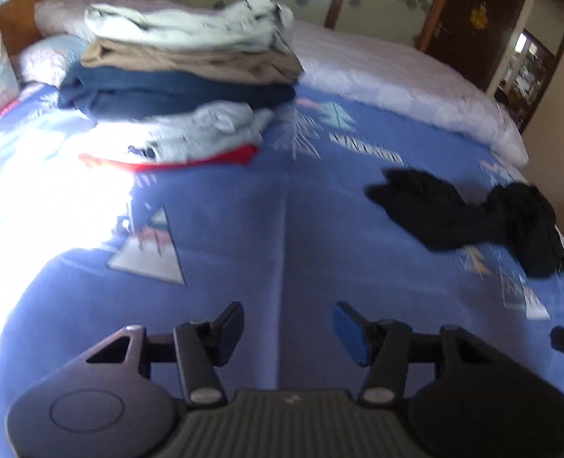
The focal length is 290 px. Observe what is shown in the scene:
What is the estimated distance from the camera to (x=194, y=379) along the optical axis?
65 millimetres

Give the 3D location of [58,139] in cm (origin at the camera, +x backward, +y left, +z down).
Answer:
(-39.5, 40.6, -16.7)

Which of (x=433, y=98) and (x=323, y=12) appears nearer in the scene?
(x=433, y=98)

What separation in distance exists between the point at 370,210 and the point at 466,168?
1.424 feet

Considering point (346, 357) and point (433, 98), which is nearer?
point (346, 357)

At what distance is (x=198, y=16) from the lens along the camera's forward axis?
29.5 cm

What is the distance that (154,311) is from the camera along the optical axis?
24.6 cm

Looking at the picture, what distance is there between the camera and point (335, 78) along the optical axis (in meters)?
0.706

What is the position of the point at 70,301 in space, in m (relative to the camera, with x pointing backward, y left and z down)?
(-0.226, 0.210, 0.068)

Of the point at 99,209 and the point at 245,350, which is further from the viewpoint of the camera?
the point at 99,209

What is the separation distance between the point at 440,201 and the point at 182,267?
386 millimetres

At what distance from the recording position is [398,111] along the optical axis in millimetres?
741

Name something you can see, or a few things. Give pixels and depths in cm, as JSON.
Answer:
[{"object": "pale quilt", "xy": [403, 76], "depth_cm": 79.4}, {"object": "blue patterned bedspread", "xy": [246, 226], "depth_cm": 34.4}]

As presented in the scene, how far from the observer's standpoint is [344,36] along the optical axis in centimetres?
110.8

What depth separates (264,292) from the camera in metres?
0.286

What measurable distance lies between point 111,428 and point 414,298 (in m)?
0.344

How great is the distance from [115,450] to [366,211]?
0.417 meters

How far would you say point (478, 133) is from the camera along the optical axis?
29.87 inches
